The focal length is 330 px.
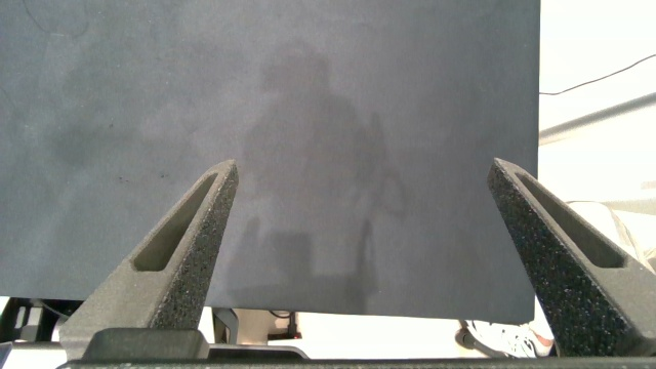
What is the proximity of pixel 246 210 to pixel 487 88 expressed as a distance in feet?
0.88

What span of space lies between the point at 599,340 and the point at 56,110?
359 millimetres

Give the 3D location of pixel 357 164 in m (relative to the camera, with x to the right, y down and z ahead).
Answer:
(0.023, -0.019, 0.311)

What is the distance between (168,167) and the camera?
282mm

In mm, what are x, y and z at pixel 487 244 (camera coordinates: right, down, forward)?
(153, 59, 328)

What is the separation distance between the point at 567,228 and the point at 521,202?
0.01 metres

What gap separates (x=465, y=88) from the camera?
0.34 m

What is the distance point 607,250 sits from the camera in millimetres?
82

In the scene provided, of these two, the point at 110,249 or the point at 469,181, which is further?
the point at 469,181

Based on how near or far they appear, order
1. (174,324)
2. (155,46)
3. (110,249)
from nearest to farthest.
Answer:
1. (174,324)
2. (110,249)
3. (155,46)

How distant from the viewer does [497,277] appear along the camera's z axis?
328mm

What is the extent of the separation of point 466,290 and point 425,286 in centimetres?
4.3

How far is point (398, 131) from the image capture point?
32.0cm

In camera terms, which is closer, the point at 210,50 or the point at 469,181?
the point at 210,50

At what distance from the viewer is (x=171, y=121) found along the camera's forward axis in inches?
11.27

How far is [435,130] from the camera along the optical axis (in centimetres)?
32.6

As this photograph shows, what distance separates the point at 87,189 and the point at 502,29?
0.42 meters

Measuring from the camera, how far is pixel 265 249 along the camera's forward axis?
290mm

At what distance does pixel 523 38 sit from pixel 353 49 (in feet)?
0.62

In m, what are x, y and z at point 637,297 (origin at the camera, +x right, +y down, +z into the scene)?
(0.063, 0.024, 0.069)

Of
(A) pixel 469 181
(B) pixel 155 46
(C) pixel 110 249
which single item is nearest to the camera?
(C) pixel 110 249

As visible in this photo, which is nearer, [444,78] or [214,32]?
[214,32]

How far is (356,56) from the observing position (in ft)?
1.05
